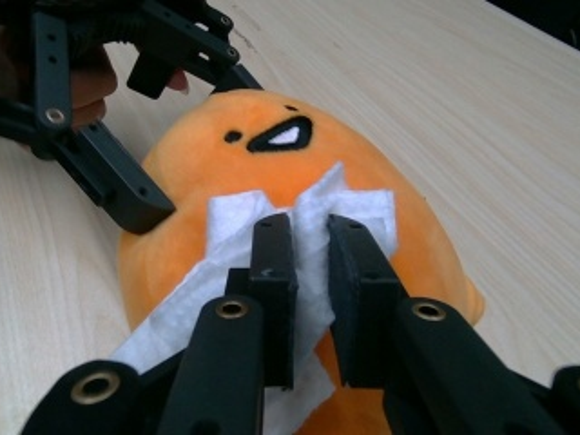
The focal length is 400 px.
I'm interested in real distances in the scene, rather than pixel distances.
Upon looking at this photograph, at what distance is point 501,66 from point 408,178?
0.215m

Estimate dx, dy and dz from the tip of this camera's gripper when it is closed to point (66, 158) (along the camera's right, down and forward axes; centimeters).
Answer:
(-7.8, -2.6, 1.5)

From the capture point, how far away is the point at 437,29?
435 millimetres

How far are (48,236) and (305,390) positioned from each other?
18.5cm

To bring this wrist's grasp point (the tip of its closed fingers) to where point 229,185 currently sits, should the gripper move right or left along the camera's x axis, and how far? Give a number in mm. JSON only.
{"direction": "left", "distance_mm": 20}

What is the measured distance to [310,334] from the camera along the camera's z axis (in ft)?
0.289

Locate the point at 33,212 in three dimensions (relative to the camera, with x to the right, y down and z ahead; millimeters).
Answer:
(-148, -3, 217)

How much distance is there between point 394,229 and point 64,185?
0.687 feet

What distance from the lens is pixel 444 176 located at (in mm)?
284

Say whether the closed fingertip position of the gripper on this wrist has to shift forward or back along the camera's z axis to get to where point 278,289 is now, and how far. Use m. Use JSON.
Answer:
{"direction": "back", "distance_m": 0.042}

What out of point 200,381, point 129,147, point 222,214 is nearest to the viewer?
point 200,381

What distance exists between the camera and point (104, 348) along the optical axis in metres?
0.177

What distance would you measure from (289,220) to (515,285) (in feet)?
0.629

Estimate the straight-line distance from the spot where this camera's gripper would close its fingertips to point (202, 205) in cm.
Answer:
3.1

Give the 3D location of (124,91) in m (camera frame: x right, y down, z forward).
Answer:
(-0.129, -0.098, 0.298)

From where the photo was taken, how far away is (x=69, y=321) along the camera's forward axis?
0.596 ft

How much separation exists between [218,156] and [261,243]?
0.052 m

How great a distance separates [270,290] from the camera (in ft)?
0.232

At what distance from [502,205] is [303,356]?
237 mm

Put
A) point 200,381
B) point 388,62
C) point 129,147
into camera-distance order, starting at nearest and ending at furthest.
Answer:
point 200,381 < point 129,147 < point 388,62

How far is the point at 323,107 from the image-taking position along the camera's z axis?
31.7cm

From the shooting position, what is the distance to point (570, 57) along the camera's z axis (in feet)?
1.425

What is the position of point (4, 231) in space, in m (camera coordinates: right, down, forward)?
(-0.157, 0.008, 0.207)

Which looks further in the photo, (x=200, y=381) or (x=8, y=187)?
(x=8, y=187)

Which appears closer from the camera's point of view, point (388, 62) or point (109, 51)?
point (109, 51)

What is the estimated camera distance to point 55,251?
20.4 cm

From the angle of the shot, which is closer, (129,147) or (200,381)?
(200,381)
